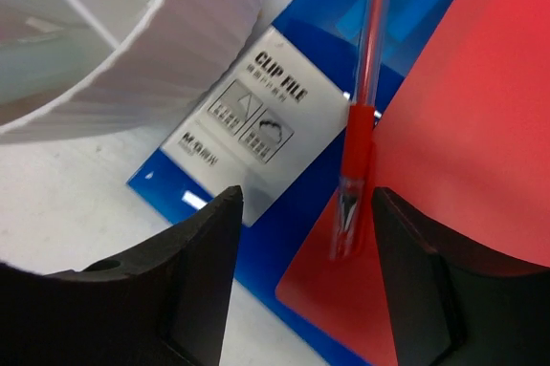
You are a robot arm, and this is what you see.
Based on this wrist cam shot, is the red pen left of where the TCP is now? Write 1 for yes and 0 for no.
Answer:
0
Determine if the end effector, advanced 54 millimeters along its pointing direction, would still be short of the red pen. Write 1 for yes and 0 for no.
Answer:
0
